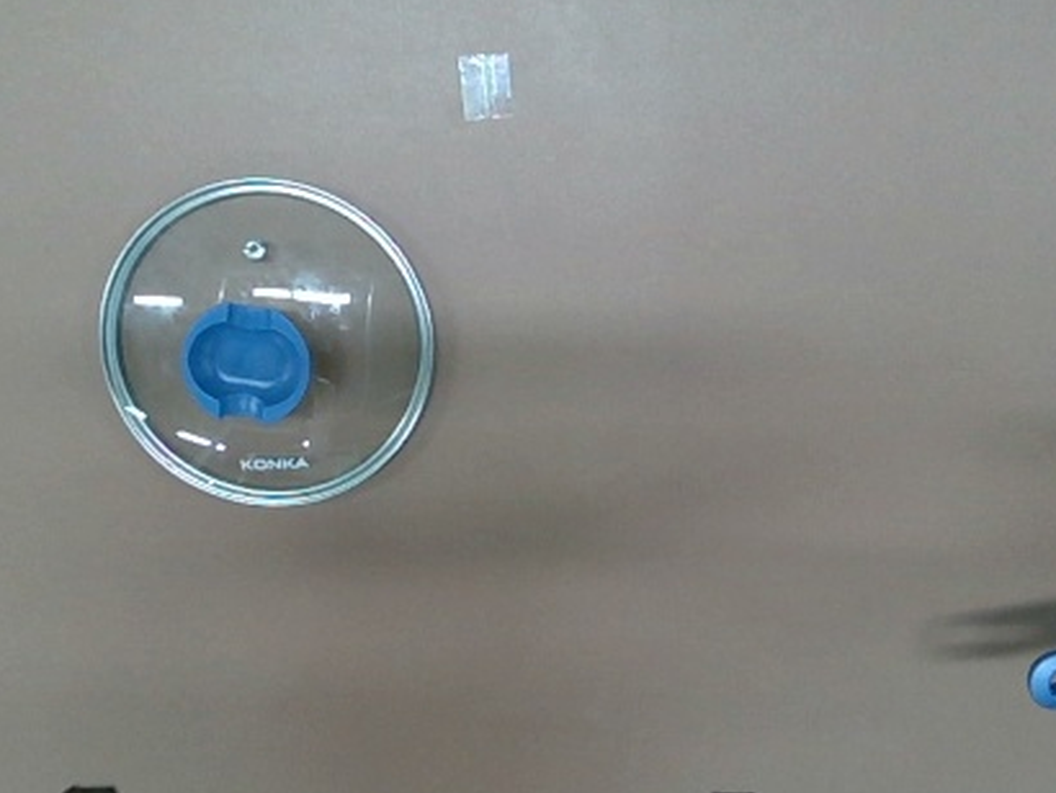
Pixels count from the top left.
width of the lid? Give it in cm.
17.0

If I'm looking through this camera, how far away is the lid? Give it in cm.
46.8

